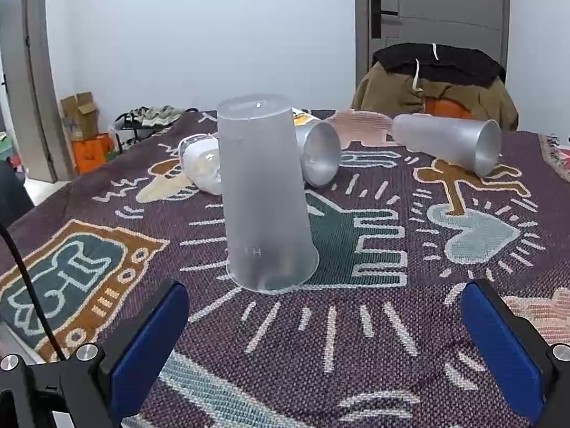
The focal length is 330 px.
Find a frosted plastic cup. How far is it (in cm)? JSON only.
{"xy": [272, 256], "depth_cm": 25.7}
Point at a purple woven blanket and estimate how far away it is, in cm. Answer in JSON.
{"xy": [358, 375], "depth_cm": 19.3}
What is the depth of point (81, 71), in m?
1.986
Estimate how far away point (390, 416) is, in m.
0.163
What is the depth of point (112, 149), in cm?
217.5
